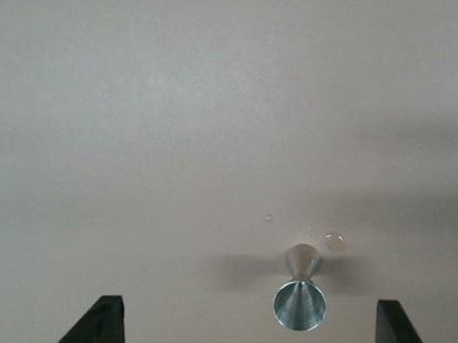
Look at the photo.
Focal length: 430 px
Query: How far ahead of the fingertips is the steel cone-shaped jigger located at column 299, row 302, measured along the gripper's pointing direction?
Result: 22.7 centimetres
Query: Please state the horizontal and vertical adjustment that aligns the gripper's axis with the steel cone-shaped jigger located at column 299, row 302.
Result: Right 3.1 centimetres, then down 9.2 centimetres
